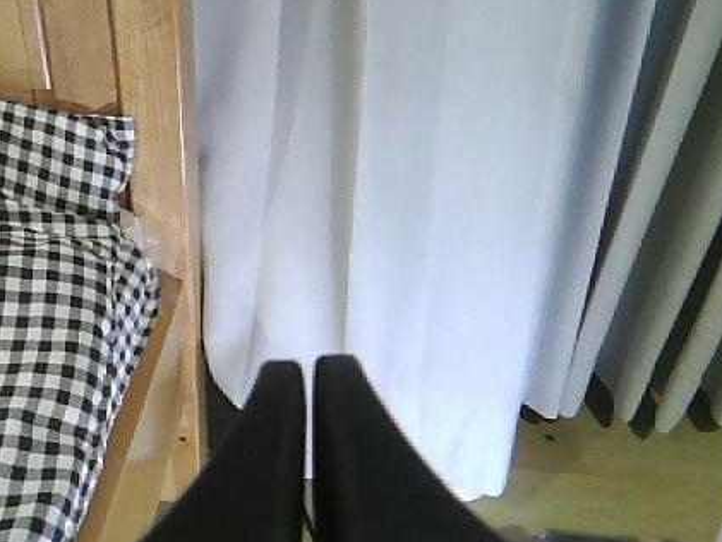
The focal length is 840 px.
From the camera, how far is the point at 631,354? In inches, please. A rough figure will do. ~51 in
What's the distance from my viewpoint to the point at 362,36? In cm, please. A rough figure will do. ~82 cm
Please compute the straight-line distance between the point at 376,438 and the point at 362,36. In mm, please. ~762 mm
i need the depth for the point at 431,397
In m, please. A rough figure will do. ~1.11 m
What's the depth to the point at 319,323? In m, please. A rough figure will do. ~1.03 m
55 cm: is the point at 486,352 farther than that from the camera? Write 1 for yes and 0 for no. 1
